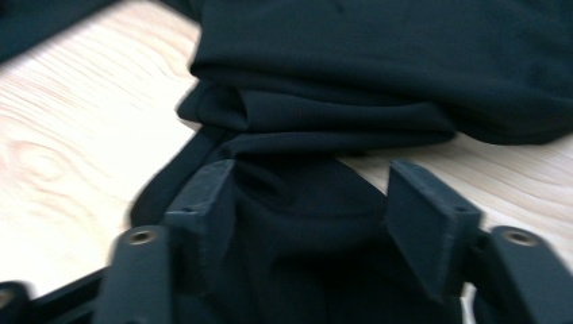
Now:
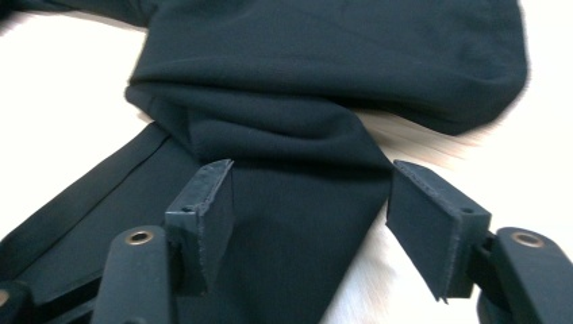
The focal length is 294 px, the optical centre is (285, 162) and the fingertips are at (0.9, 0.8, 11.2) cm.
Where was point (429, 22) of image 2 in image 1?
[499, 43]
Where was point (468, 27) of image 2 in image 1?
[542, 51]
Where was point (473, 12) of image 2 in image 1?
[550, 36]
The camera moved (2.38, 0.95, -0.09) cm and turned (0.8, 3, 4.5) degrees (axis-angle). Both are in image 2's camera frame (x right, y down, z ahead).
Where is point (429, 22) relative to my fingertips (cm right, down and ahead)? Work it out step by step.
Match in image 1: (499, 43)
Lens distortion: small
Without the rotation = (499, 43) rotated by (-0.8, -3, -4.5) degrees = (466, 37)
Shift in x = 466 - 429 = 37 px
Pixels from centre = 466 - 285 = 181 px
Depth = (focal length × move right - pixels from centre × move ahead) / shift = (294 × 2.38 - 181 × (-0.09)) / 37 = (699.72 - (-16.29)) / 37 = 716.01 / 37 = 19.4 cm
Right of the camera ≈ 9.6 cm
Down from the camera ≈ -9.4 cm
From the fingertips = (right, down, depth) - fingertips = (9.6, -9.4, 19.4) - (0.9, 0.8, 11.2) = (8.7, -10.2, 8.2) cm
Would closing now pinch that exact spot? no
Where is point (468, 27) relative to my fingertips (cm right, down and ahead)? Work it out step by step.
Match in image 1: (542, 51)
Lens distortion: small
Without the rotation = (542, 51) rotated by (-0.8, -3, -4.5) degrees = (506, 42)
Shift in x = 506 - 468 = 38 px
Pixels from centre = 506 - 285 = 221 px
Depth = (focal length × move right - pixels from centre × move ahead) / shift = (294 × 2.38 - 221 × (-0.09)) / 38 = (699.72 - (-19.89)) / 38 = 719.61 / 38 = 18.9 cm
Right of the camera ≈ 11.9 cm
Down from the camera ≈ -8.8 cm
From the fingertips = (right, down, depth) - fingertips = (11.9, -8.8, 18.9) - (0.9, 0.8, 11.2) = (11.0, -9.6, 7.7) cm
Would closing now pinch that exact spot? no
